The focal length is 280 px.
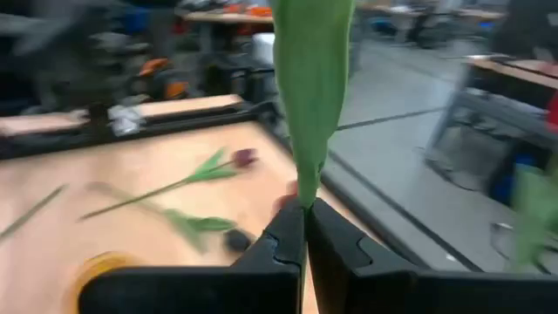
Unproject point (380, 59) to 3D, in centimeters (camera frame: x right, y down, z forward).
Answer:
(181.2, -179.4, 510.9)

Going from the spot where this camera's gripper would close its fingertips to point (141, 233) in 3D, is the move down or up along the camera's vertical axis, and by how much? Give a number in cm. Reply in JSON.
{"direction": "down", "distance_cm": 9.7}

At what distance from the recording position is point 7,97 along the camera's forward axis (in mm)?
2106

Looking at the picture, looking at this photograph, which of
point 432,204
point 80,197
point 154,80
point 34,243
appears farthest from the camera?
point 432,204

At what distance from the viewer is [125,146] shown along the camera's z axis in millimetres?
615

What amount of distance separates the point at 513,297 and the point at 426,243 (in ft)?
6.132

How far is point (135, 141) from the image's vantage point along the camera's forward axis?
0.635 m

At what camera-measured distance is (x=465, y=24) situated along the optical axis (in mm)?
5092

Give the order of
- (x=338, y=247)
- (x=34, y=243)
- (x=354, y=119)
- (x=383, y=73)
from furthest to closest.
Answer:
(x=383, y=73) → (x=354, y=119) → (x=34, y=243) → (x=338, y=247)

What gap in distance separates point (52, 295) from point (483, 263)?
1920 millimetres

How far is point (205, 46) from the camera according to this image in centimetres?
313.1

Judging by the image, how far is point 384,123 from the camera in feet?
9.705

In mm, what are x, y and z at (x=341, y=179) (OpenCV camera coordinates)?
(442, 151, 2065)

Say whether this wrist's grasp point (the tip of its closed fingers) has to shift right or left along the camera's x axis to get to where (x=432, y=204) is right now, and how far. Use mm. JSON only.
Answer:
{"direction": "right", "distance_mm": 1044}

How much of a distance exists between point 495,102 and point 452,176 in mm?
712

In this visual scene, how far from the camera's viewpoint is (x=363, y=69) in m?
4.503

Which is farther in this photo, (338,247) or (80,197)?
(80,197)

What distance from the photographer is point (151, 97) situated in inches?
69.80

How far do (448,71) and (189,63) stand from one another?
4216 millimetres

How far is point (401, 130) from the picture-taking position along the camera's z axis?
2.887 meters

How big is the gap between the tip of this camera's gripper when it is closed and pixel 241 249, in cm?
32.7

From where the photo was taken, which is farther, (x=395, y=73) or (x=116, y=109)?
(x=395, y=73)

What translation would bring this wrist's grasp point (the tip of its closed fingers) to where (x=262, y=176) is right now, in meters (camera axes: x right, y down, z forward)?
(-0.048, 0.019, 0.482)

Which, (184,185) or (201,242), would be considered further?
(184,185)

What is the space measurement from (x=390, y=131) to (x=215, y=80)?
1.755 m

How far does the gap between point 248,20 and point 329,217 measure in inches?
128.72

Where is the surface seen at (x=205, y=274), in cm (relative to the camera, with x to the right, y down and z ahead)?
(-0.9, 1.4, 3.5)
